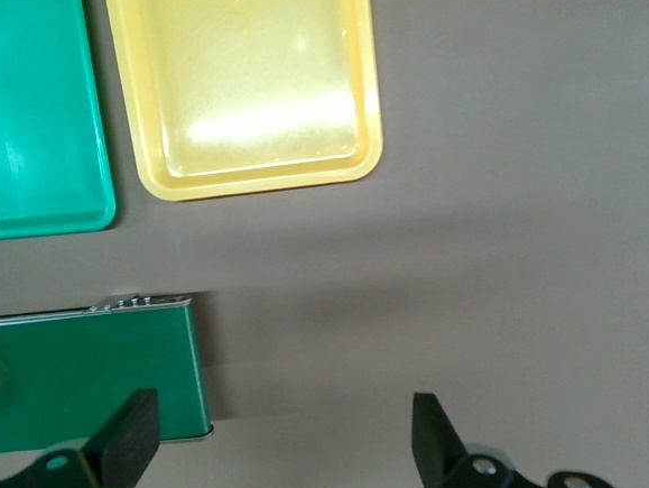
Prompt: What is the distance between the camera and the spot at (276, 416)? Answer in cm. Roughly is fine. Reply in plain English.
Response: The z-distance from the camera to the spot at (276, 416) is 54 centimetres.

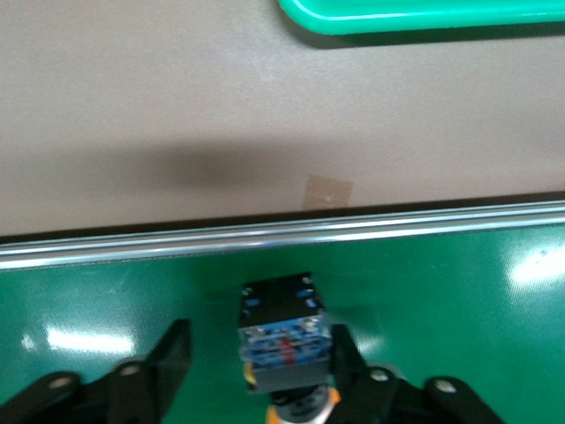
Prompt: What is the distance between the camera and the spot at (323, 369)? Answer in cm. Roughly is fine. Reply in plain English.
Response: The z-distance from the camera to the spot at (323, 369) is 15 centimetres.

